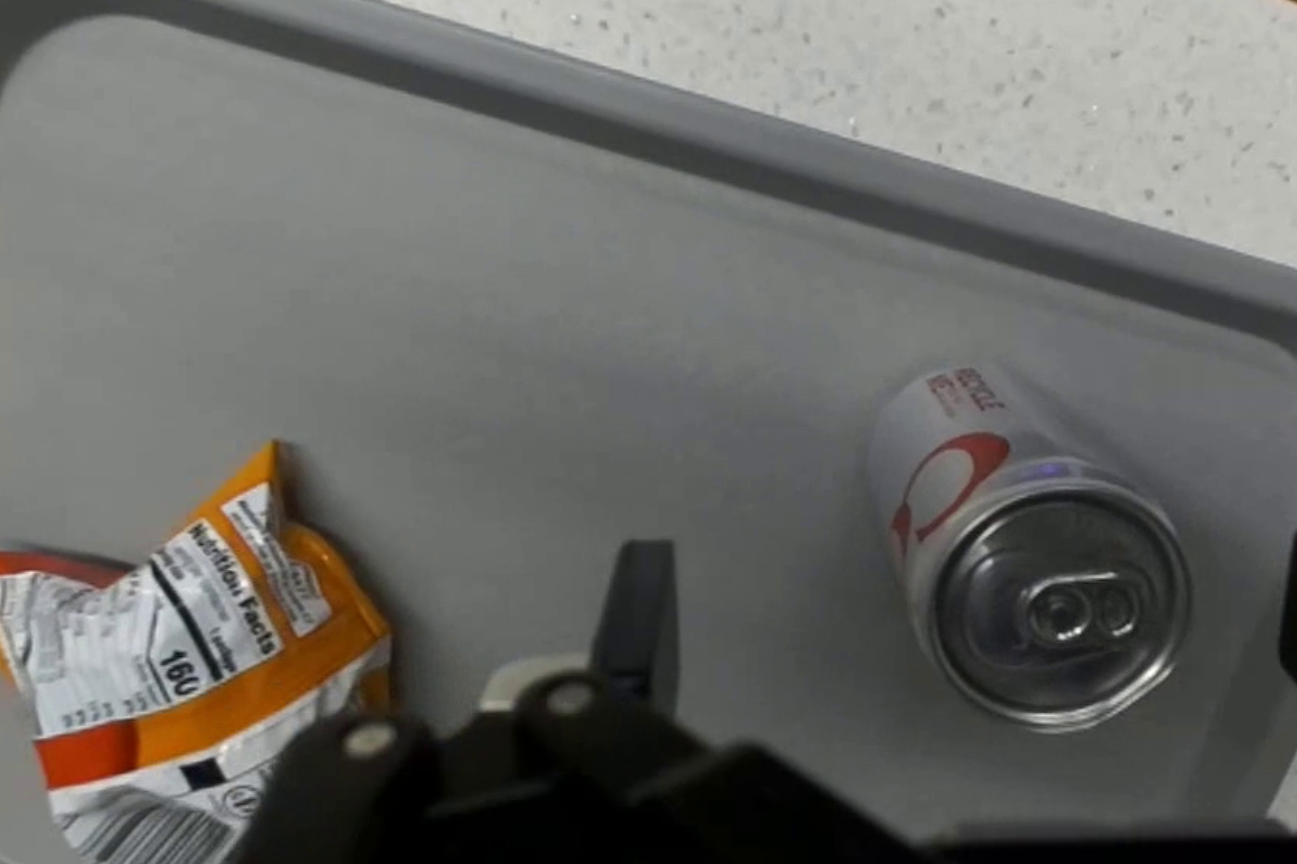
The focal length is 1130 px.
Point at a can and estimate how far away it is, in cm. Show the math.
Pixel: (1038, 555)
Edge pixels: (928, 653), (1097, 458)
Apparent size = √((1097 - 928)² + (653 - 458)²) = 258 px
Actual size ≈ 5.2 cm
Distance from the camera = focal length · actual size / apparent size = 1130 · 5.2 / 258 = 22.8 cm
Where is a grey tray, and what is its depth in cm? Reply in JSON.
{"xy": [271, 213], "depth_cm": 30.0}
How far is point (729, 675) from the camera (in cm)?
34.6
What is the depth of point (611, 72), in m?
0.279
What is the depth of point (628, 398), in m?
0.318
